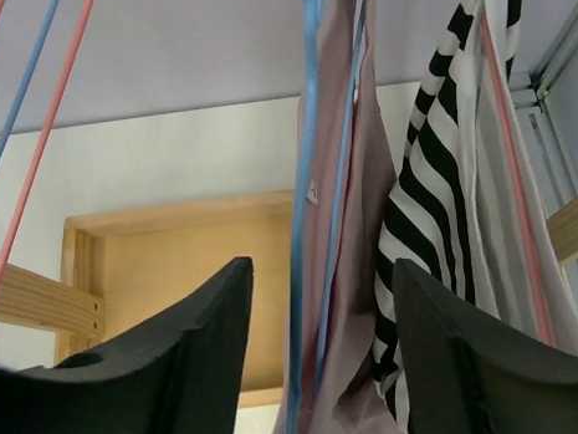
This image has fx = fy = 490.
Prompt: Depth estimate for point (417, 54), please. I need it in cm. Digits only.
Response: 63.1

Prompt: please estimate depth for point (377, 331)
I need it in cm. Digits only.
Response: 41.9

Prompt: Determine the distance from point (50, 338) to point (417, 54). I need it in cm. Digits only.
Response: 58.3

Prompt: Tell me the distance between point (377, 331) and point (528, 111). I need it in cm. Digits only.
Response: 44.9

